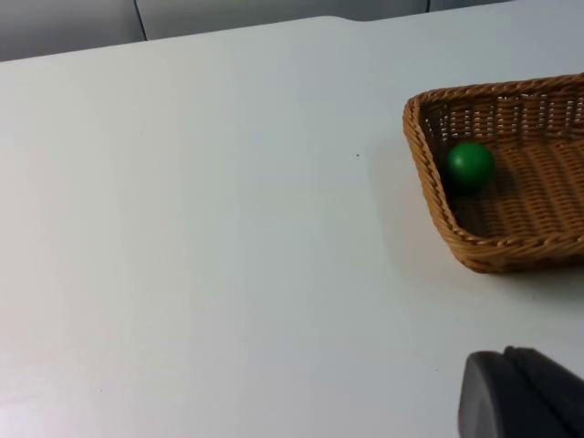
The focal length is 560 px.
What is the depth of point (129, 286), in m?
0.47
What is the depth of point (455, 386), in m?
0.40
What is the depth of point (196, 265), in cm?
48.5
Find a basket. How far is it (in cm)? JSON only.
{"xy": [522, 224], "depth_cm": 48.7}
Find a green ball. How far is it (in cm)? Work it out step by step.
Pixel: (469, 160)
Edge pixels: (470, 141), (470, 192)
Size in pixels = 192 - 141 = 51 px
Real size ≈ 4.6 cm
Depth = focal length · real size / size in pixels = 560 · 4.6 / 51 = 50.5 cm
